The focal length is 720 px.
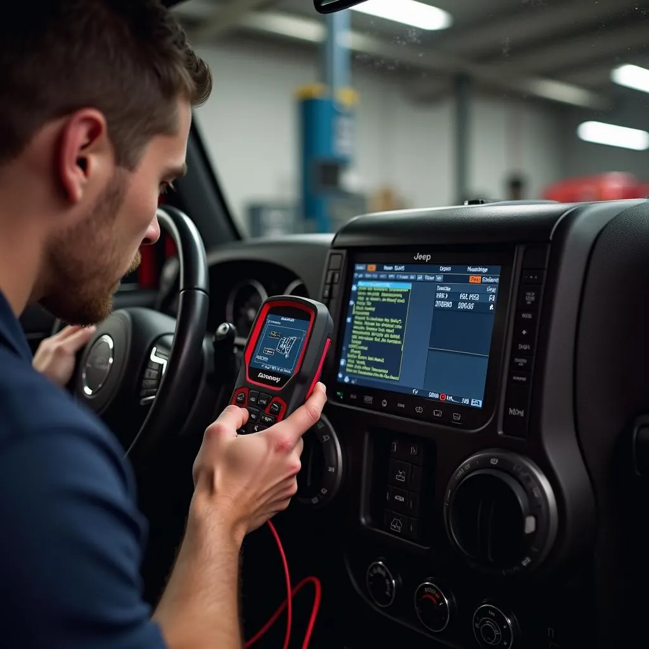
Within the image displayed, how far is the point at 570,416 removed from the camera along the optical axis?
3.00 feet

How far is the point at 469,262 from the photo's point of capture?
1024mm

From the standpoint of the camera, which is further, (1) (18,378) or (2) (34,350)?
(2) (34,350)

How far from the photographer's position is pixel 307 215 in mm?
5656

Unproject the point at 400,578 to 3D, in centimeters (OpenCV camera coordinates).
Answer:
(12, 39, 111)

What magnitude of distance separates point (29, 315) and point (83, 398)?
1.60 ft

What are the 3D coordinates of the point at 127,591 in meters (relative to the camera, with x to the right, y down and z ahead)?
(-0.16, 0.22, 0.58)

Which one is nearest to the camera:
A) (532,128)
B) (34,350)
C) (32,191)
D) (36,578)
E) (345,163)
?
(36,578)

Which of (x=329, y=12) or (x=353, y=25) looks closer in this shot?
(x=329, y=12)

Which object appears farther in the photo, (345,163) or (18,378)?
(345,163)

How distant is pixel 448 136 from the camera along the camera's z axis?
10750 mm

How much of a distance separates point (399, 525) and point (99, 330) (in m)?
0.73

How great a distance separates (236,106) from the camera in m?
8.65

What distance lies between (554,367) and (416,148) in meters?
9.89

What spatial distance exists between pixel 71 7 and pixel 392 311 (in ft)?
2.01

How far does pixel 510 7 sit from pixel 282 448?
3.37 ft

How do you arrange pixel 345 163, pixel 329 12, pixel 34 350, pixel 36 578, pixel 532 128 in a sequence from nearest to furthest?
pixel 36 578
pixel 329 12
pixel 34 350
pixel 345 163
pixel 532 128

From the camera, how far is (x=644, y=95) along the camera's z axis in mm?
1162

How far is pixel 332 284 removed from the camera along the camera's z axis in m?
1.23

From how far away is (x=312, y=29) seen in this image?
27.8ft

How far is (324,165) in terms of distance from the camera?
15.4 ft

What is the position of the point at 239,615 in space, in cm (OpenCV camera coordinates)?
(-10, 35, 86)

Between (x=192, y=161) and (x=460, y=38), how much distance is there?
3.07 feet
